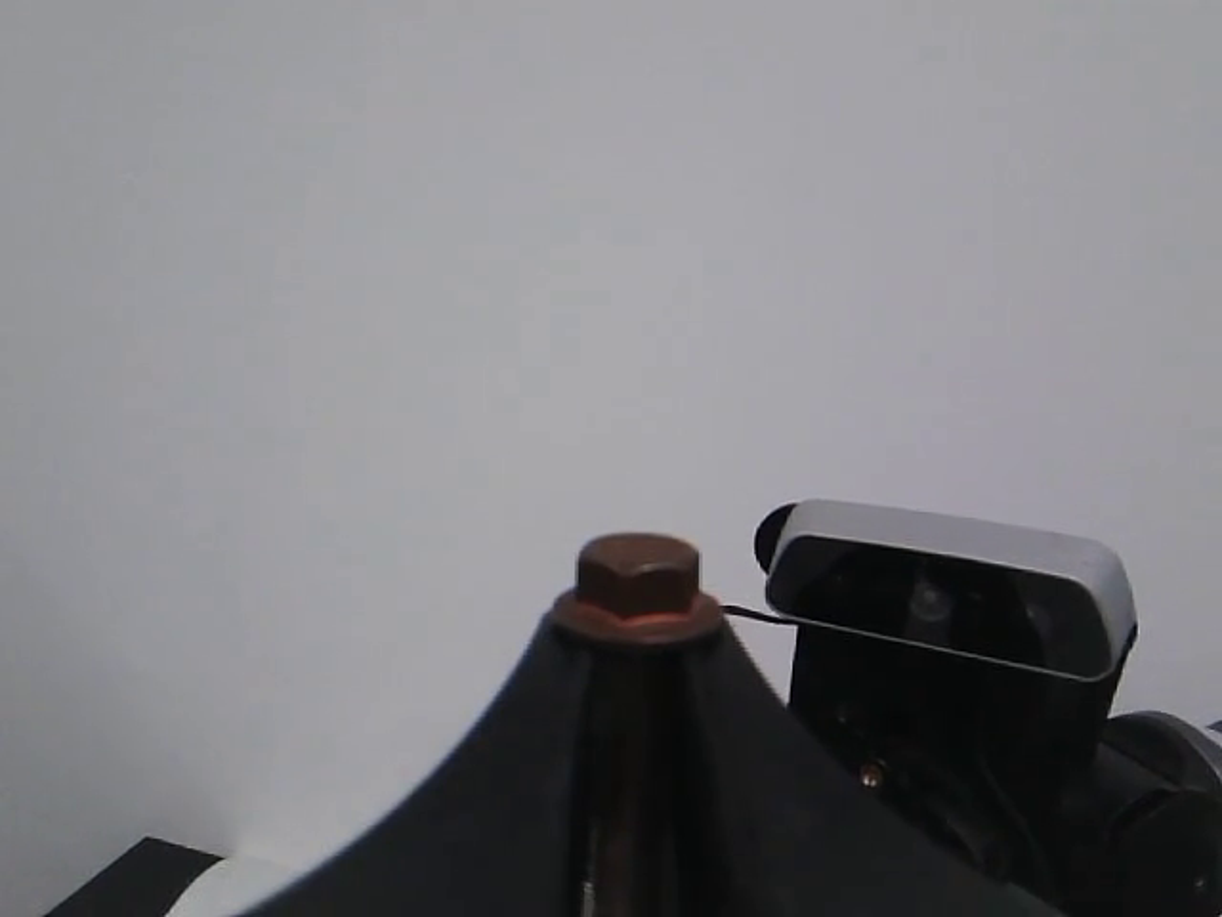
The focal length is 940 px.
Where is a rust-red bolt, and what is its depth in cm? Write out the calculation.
Position in the image: (636, 574)
Endpoints: (575, 575), (699, 575)
Apparent span = 699 - 575 = 124 px
Physical span: about 1.4 cm
Distance = focal length * physical span / apparent span = 940 * 1.4 / 124 = 10.6 cm
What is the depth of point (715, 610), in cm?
11.4
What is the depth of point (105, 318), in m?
0.650
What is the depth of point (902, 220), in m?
0.554
